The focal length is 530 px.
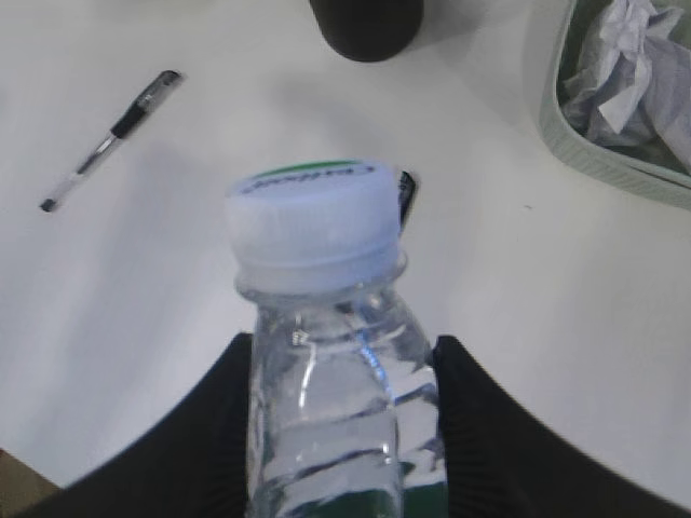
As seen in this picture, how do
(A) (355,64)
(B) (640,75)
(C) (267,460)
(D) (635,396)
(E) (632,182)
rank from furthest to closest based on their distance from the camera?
(A) (355,64)
(D) (635,396)
(E) (632,182)
(B) (640,75)
(C) (267,460)

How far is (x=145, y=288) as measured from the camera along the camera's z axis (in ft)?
1.350

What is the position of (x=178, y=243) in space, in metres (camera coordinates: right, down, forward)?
(-0.130, 0.003, 0.409)

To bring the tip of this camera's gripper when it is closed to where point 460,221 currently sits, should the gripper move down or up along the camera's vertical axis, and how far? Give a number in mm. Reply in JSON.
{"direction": "up", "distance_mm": 38}

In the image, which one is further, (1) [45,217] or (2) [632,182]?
(1) [45,217]

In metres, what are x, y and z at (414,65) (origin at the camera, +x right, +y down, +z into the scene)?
(0.049, -0.127, 0.388)

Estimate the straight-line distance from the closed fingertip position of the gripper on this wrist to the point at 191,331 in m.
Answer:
0.308

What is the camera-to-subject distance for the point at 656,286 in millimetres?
351

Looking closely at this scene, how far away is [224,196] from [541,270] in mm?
237

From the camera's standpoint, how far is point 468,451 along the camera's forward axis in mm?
83

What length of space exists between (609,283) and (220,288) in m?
0.274

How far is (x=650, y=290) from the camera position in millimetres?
351

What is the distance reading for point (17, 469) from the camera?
41.9 cm

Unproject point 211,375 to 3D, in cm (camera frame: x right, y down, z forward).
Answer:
(-2.5, 2.5, 9.8)

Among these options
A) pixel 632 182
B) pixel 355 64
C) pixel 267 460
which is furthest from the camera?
pixel 355 64

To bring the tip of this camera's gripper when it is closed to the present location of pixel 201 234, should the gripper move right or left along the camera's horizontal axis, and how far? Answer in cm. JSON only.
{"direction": "left", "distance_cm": 11.1}

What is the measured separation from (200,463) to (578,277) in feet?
1.106

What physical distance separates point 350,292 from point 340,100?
1.073 feet

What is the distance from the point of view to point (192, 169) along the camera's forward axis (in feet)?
1.349

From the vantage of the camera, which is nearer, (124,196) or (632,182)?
(632,182)

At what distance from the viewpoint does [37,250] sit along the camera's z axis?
16.89 inches

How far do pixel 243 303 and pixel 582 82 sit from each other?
10.77 inches

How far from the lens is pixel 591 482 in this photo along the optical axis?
0.065m

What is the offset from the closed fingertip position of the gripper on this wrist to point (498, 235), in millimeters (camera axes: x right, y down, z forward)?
(106, -28, 249)

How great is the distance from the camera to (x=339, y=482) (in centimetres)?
8.8

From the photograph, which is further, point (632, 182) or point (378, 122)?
point (378, 122)

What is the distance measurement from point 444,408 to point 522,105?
1.052ft
